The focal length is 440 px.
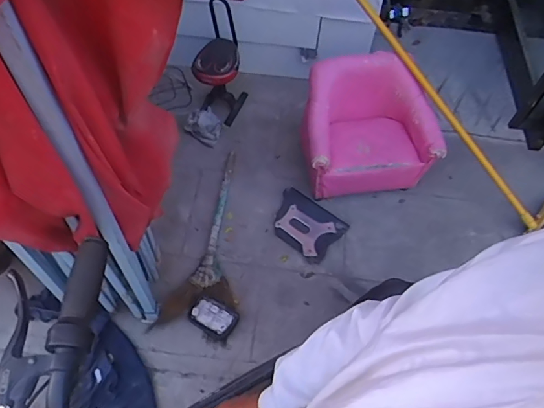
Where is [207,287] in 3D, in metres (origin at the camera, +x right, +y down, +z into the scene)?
(-0.227, 0.293, 1.558)

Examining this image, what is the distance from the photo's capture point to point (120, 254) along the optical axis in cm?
108.5

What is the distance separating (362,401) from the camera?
32.2 centimetres

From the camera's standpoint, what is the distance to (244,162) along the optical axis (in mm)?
1884

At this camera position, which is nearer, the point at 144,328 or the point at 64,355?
the point at 64,355

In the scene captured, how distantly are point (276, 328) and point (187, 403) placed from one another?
367 millimetres

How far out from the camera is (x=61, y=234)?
0.98 metres

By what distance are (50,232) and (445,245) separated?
56.43 inches

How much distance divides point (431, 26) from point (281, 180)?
1350 mm

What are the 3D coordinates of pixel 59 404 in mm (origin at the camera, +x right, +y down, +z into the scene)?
(-217, 205, 454)

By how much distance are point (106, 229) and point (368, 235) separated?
106.8cm

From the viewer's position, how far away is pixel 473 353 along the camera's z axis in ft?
0.91

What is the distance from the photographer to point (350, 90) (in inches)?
63.95

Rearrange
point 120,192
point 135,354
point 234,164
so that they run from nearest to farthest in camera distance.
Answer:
1. point 120,192
2. point 135,354
3. point 234,164

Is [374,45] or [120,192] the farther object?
[374,45]

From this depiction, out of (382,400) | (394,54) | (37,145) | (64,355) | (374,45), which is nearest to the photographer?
(382,400)

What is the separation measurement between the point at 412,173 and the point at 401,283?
574mm

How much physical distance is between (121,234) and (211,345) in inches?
23.92

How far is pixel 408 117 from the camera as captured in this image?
5.642 feet

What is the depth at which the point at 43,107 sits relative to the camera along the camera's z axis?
25.67 inches

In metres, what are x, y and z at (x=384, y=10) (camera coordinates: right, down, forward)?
(0.614, -1.056, 2.420)

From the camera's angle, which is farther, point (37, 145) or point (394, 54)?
point (394, 54)

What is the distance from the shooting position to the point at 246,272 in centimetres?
160.9
